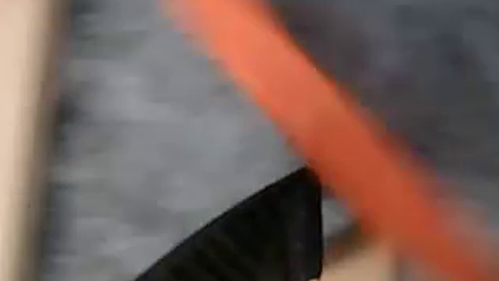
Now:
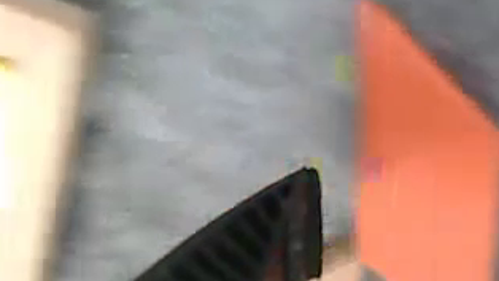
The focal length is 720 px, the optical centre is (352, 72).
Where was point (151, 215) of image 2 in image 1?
[137, 213]
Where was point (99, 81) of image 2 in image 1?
[69, 51]
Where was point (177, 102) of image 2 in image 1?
[161, 73]
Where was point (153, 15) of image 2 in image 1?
out of view
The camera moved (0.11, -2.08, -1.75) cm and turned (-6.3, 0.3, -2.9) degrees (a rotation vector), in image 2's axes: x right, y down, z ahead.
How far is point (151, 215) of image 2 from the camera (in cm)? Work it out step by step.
In image 1: (137, 213)
Lens distortion: small
Without the rotation = (137, 213) rotated by (6.3, -0.3, 2.9) degrees = (131, 121)
Disparity in y = 121 - 215 = -94 px
Pixels from centre = 121 - 72 = 49 px
Depth = (focal length * move down - pixels from centre * move ahead) / disparity = (720 * (-2.08) - 49 * (-1.75)) / (-94) = (-1497.6 - (-85.75)) / (-94) = -1411.85 / (-94) = 15.0 cm
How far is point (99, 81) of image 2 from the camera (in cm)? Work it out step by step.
In image 1: (69, 51)
Lens distortion: small
Without the rotation = (69, 51) rotated by (6.3, -0.3, 2.9) degrees = (65, -44)
Disparity in y = -44 - 81 = -125 px
Pixels from centre = -44 - 72 = -116 px
Depth = (focal length * move down - pixels from centre * move ahead) / disparity = (720 * (-2.08) - (-116) * (-1.75)) / (-125) = (-1497.6 - 203) / (-125) = -1700.6 / (-125) = 13.6 cm
